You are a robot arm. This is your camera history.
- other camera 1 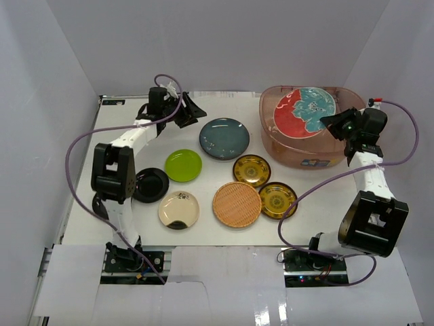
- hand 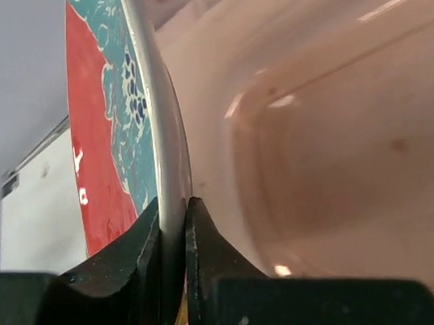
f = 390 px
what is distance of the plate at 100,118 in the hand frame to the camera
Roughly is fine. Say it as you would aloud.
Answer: twenty-four centimetres
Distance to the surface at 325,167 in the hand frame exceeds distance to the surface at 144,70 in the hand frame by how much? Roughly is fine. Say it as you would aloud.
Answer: twenty-three centimetres
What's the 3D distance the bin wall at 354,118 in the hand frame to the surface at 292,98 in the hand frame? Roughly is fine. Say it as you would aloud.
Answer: seven centimetres
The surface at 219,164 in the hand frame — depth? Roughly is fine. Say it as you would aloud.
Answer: forty-five centimetres
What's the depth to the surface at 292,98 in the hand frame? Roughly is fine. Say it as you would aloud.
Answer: thirty-nine centimetres
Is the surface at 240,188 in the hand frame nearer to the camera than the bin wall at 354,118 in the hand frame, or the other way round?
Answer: the bin wall at 354,118 in the hand frame
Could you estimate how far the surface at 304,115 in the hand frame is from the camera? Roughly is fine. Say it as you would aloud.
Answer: thirty-eight centimetres
